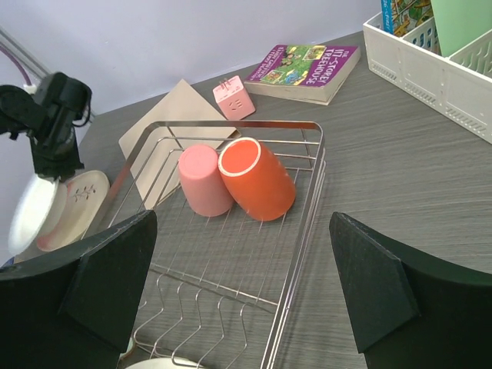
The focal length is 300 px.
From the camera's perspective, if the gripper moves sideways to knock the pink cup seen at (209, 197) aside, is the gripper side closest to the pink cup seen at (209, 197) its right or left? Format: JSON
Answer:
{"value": "left"}
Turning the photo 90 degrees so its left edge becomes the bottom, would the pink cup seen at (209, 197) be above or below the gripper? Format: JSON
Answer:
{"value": "below"}
